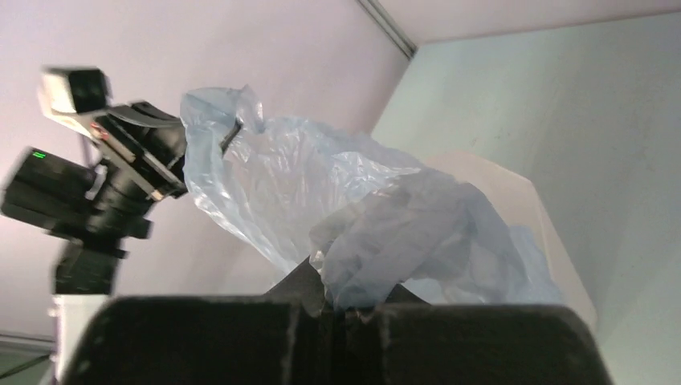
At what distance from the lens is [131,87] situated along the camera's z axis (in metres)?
0.660

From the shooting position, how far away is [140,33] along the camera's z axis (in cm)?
64.7

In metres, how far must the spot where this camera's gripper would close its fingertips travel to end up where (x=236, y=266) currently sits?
0.800

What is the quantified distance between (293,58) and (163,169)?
1.923 ft

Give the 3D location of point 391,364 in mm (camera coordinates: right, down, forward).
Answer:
(4, 15, 31)

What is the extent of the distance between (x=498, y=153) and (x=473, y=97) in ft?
0.550

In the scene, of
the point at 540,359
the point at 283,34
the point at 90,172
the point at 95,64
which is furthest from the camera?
the point at 283,34

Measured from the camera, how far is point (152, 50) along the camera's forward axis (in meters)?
0.664

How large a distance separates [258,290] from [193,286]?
173mm

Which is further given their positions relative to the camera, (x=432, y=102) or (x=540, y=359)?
(x=432, y=102)

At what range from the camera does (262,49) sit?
0.782 metres

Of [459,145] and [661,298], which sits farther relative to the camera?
[459,145]

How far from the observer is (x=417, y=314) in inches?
1.27

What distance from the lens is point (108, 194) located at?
35.7 cm

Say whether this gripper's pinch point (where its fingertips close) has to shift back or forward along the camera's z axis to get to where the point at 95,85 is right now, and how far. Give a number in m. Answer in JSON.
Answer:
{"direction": "forward", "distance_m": 0.186}

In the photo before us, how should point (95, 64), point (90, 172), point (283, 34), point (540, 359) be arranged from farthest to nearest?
point (283, 34) > point (95, 64) > point (90, 172) > point (540, 359)

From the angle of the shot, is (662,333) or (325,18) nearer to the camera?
(662,333)

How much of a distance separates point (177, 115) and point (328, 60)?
1.274 ft

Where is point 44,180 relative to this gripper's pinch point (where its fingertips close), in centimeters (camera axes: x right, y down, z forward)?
(-29.3, -2.9, 18.7)

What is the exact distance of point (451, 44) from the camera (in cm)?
86.6

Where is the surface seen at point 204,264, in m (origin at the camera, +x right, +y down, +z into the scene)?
(-0.336, 0.173, 0.833)

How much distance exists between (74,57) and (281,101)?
0.401m

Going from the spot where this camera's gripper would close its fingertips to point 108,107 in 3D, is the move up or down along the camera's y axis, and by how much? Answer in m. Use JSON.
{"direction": "up", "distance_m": 0.104}

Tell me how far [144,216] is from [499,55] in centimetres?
73.7

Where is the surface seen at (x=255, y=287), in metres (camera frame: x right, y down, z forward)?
(-0.236, 0.255, 0.930)

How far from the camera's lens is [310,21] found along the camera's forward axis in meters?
0.828

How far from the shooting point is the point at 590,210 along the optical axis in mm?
493
